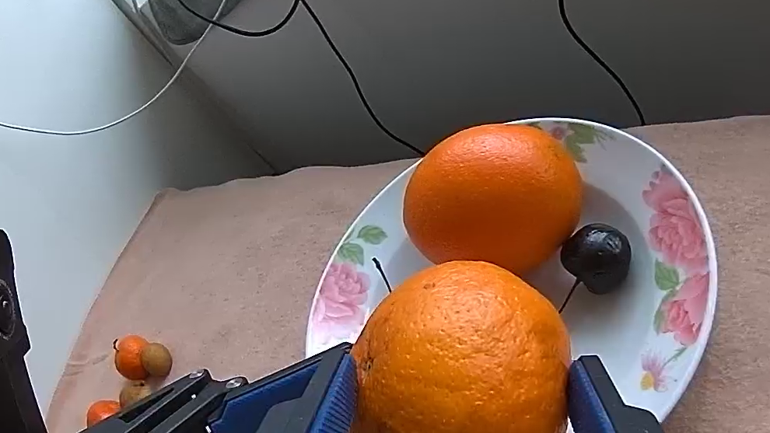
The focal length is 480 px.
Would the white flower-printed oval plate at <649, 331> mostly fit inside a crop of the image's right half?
yes
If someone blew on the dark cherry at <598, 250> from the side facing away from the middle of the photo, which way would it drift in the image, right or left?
left
